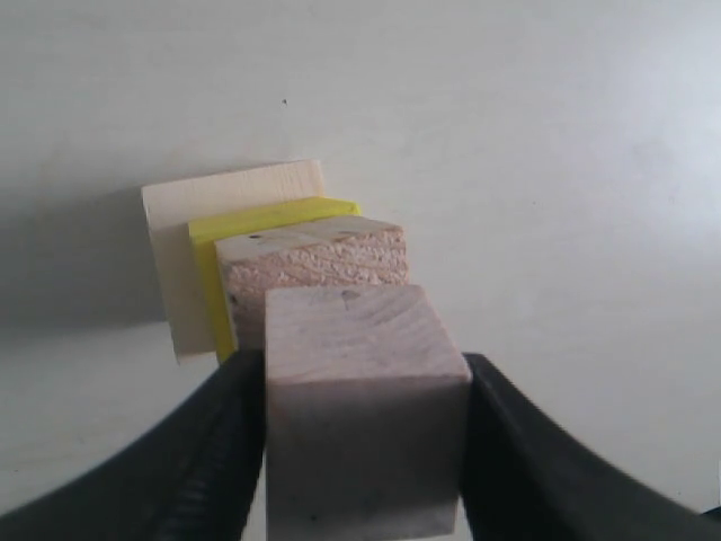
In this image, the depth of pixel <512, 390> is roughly 10.0 cm.
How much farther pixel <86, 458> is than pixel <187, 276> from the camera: 7.2 cm.
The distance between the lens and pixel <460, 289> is 37.3 cm.
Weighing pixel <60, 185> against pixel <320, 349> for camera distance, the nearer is pixel <320, 349>.
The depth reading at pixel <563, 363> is 40.7 cm.
